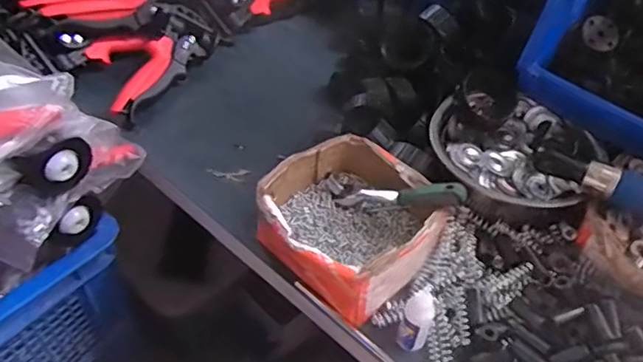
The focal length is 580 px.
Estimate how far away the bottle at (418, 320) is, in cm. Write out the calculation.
Opposite edges: (425, 289), (408, 351)
Physical size ≈ 5.6 cm
Size in pixels = sqrt((425 - 408)^2 + (351 - 289)^2) = 64 px
Distance = focal length * physical size / size in pixels = 580 * 5.6 / 64 = 50.8 cm
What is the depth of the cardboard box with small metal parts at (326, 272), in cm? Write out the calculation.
Opposite edges: (285, 158), (415, 275)
Physical size ≈ 17.5 cm
Size in pixels = sqrt((415 - 285)^2 + (275 - 158)^2) = 175 px
Distance = focal length * physical size / size in pixels = 580 * 17.5 / 175 = 58.0 cm
